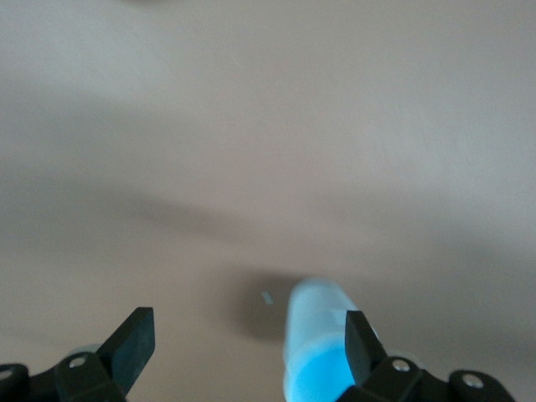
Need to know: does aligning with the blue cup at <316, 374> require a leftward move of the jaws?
no
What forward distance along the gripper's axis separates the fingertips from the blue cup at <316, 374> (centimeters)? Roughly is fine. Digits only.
2
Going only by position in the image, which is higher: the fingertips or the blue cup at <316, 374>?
the fingertips
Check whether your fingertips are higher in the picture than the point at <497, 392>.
yes
